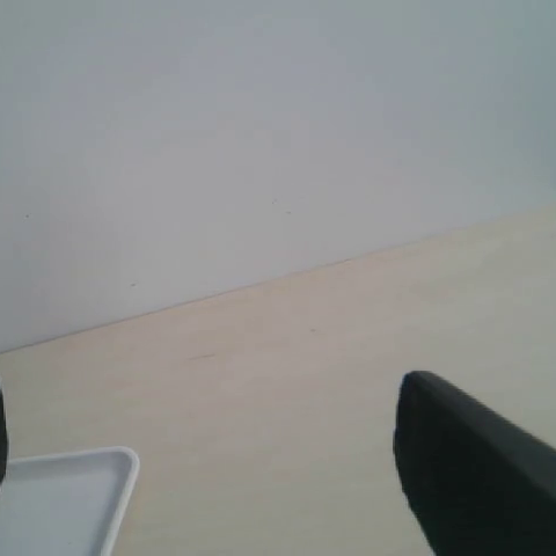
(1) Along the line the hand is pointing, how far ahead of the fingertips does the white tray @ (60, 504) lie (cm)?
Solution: 25.5 cm.
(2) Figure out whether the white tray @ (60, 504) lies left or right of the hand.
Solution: Left.
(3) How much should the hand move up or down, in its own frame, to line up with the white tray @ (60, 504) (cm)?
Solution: Down 26.6 cm.
